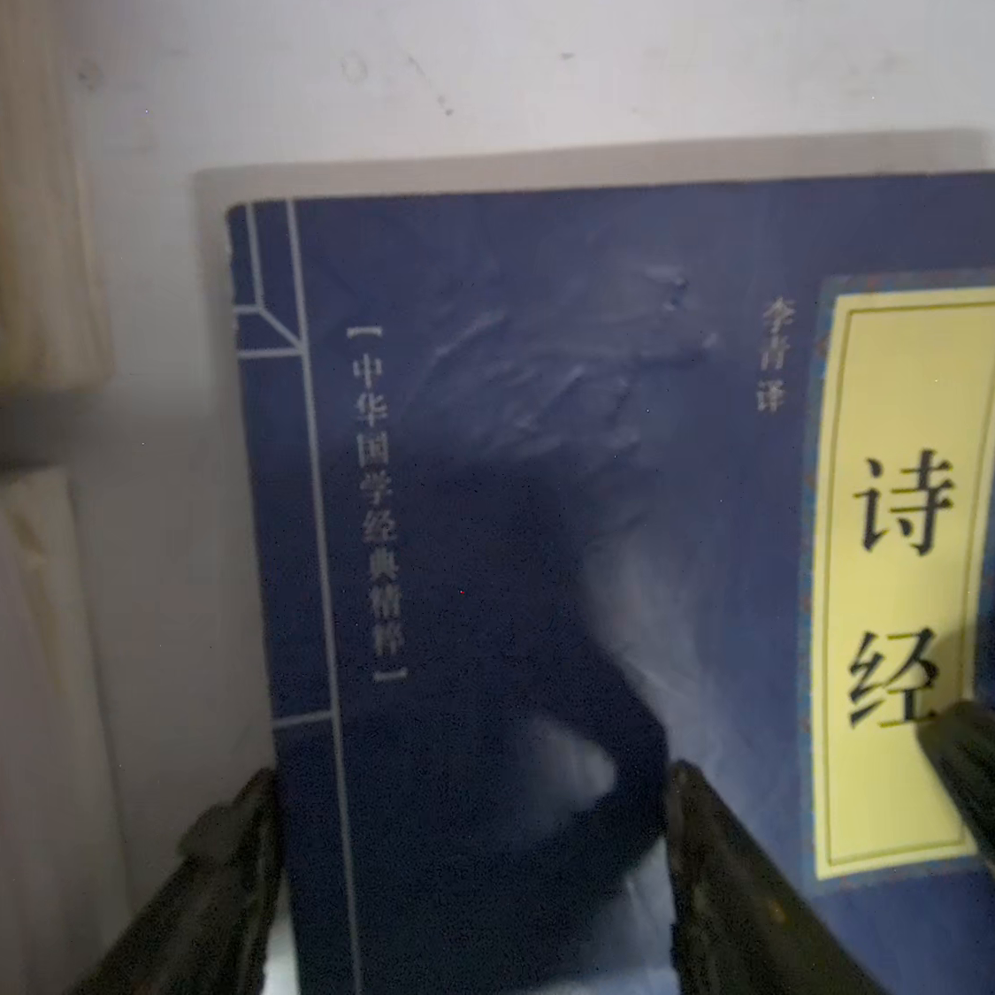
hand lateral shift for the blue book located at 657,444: 3 cm to the right
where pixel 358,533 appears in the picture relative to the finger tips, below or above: above
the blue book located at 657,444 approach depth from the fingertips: 2 cm
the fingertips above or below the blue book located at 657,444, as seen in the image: below
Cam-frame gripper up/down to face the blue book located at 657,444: up
